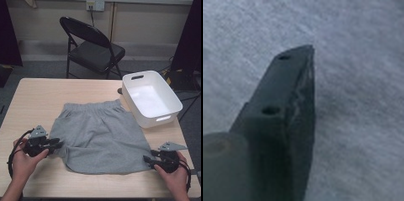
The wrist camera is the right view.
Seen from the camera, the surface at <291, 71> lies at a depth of 3 inches.
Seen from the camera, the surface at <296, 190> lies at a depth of 3 inches.
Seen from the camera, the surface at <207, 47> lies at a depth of 5 inches.
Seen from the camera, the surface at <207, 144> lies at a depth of 3 inches.
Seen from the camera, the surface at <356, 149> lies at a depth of 4 inches.
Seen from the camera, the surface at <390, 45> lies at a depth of 4 inches.
